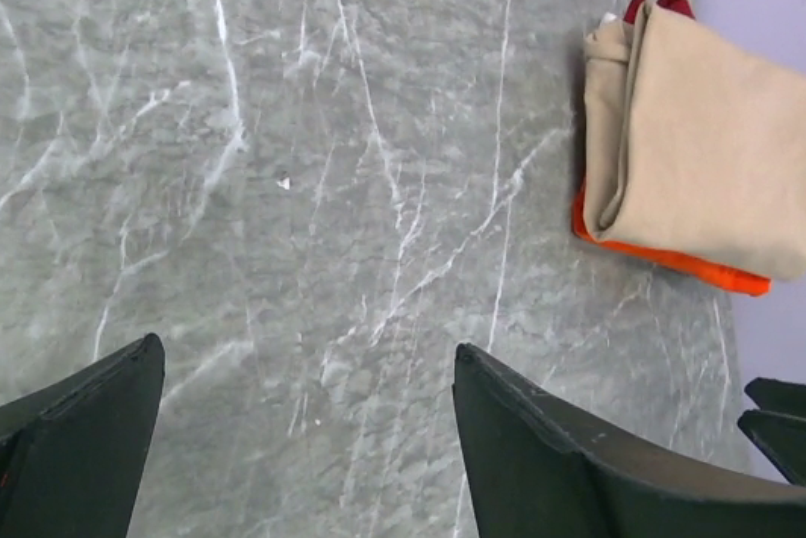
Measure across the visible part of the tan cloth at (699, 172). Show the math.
True size ≈ 20.0 cm
Edges: (699, 256), (701, 25)
Size in pixels = sqrt((701 - 699)^2 + (256 - 25)^2) = 231 px
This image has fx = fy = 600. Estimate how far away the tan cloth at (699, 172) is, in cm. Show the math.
Distance from the camera = focal length * true size / size in pixels = 600 * 20.0 / 231 = 51.9 cm
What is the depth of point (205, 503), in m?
0.345
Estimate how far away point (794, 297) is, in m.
0.670
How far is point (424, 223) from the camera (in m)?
0.458
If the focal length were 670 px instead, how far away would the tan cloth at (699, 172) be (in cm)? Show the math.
Distance from the camera = focal length * true size / size in pixels = 670 * 20.0 / 231 = 58.0 cm
